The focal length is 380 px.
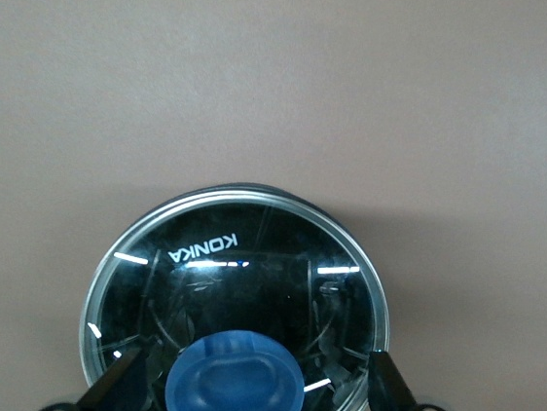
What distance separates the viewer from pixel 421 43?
0.906ft

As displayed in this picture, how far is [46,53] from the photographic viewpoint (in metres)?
0.27

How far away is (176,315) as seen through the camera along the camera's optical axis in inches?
8.50

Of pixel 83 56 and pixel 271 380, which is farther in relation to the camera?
pixel 83 56

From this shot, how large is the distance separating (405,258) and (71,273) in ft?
0.86

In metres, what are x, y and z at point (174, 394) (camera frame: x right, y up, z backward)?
(-0.042, -0.081, -0.160)

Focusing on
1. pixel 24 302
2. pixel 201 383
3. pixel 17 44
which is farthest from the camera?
pixel 24 302

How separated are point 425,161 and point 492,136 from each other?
0.06 meters

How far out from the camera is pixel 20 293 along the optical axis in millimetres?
290

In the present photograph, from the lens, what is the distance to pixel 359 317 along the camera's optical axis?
0.720 feet

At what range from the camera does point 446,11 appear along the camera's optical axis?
0.27m

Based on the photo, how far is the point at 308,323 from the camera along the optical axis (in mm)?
219

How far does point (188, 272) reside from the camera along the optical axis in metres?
0.21

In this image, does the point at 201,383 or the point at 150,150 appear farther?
the point at 150,150

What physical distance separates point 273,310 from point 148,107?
0.554 ft

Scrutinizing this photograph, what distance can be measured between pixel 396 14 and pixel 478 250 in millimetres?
195

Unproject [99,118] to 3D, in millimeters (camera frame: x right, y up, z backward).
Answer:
(-124, 62, -274)
